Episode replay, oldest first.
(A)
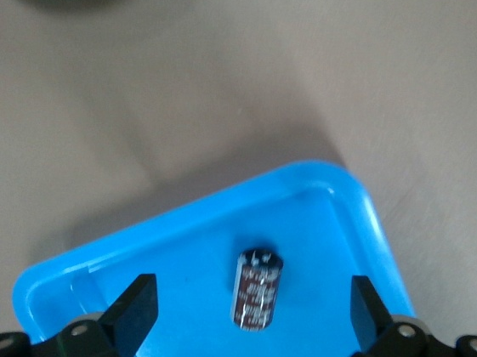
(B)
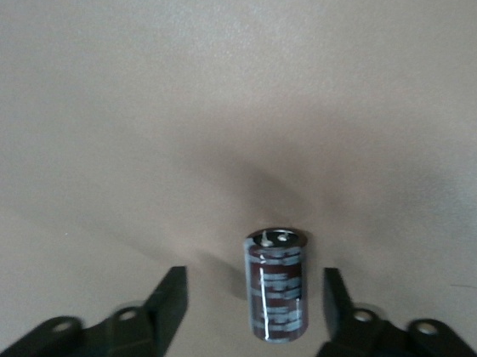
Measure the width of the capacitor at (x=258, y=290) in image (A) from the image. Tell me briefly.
For the capacitor at (x=258, y=290) in image (A), the width is 0.028 meters.
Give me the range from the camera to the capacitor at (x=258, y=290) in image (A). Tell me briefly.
Looking through the camera, the capacitor at (x=258, y=290) in image (A) is about 0.205 meters away.
